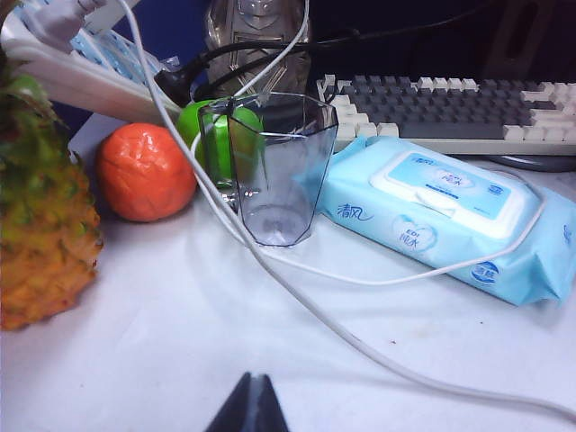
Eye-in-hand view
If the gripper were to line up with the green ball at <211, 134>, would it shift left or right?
left

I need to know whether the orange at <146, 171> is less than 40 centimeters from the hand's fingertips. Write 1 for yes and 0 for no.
1

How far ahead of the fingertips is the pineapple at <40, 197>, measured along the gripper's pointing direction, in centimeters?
approximately 12.4 centimeters

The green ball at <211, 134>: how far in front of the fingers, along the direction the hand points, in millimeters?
approximately 254 millimeters

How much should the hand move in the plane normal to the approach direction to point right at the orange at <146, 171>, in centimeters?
left by 10.4 centimeters / down by 3.9 centimeters

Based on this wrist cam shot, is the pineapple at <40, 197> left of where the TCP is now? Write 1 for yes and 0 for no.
1

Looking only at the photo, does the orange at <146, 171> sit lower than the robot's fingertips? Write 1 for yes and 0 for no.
0

